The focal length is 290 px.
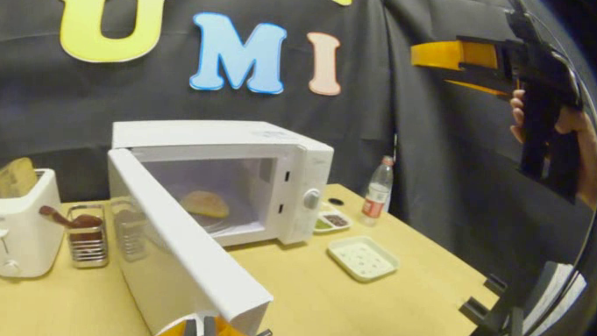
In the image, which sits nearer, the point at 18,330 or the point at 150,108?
the point at 18,330

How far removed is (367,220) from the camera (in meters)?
0.86

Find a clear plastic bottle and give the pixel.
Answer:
[377, 189]

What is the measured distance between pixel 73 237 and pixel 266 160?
0.44 metres

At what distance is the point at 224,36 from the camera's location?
0.82m

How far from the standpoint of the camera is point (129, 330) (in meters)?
0.30

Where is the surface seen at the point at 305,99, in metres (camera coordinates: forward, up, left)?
(1.095, 0.306, -0.041)

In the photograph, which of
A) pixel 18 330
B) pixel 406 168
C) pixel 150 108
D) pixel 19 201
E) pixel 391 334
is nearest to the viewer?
pixel 18 330

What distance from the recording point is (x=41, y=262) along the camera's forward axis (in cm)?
30.9

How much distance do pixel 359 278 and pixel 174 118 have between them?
0.72m

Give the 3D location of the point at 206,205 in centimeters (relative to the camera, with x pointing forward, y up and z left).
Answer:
(62.8, -10.1, 21.5)

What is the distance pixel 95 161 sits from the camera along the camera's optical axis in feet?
2.08

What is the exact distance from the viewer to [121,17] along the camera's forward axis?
59.9cm

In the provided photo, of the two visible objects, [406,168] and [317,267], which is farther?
[406,168]

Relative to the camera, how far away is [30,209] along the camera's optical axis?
0.927 feet

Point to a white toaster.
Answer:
[14,223]

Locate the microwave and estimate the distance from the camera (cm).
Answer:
(247, 173), 68.6 cm

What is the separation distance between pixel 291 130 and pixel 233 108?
0.27 m

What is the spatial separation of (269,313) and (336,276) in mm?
200

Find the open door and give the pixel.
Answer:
[186, 252]

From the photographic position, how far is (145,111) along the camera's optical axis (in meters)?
0.72
